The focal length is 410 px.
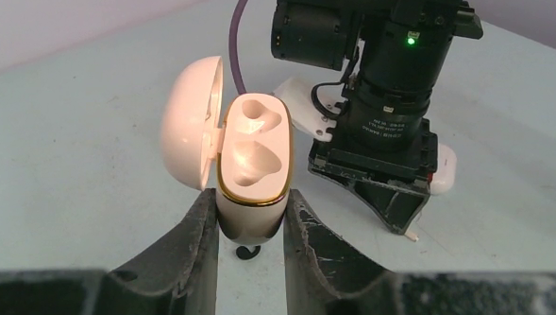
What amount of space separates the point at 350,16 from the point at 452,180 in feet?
0.759

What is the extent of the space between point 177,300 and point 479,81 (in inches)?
23.63

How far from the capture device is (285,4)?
0.915 feet

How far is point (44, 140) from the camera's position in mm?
489

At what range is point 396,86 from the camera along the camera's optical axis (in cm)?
28.3

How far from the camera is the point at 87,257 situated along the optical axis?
1.234 ft

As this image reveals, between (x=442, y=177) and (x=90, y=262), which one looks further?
(x=442, y=177)

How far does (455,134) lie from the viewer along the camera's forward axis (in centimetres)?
49.4

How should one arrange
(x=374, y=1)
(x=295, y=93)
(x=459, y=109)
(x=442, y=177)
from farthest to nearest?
(x=459, y=109), (x=442, y=177), (x=295, y=93), (x=374, y=1)

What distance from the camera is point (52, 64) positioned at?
0.606m

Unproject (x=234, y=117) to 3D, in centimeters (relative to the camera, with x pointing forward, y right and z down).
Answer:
(13.6, -1.5, -1.3)

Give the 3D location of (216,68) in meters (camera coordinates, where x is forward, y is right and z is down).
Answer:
(0.128, -0.020, -0.028)

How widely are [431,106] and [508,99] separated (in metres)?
0.104

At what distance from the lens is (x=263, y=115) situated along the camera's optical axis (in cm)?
14.1

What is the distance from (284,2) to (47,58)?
1.656 ft

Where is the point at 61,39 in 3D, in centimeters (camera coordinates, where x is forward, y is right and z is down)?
(63.0, -34.7, -18.9)

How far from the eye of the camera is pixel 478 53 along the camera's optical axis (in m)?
0.619

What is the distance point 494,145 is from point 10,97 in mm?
635

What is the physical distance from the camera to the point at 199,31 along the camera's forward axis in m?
0.673

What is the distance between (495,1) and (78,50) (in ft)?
2.309

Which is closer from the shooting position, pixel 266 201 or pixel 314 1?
pixel 266 201

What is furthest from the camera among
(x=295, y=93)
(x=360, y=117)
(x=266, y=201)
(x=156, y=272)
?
(x=295, y=93)
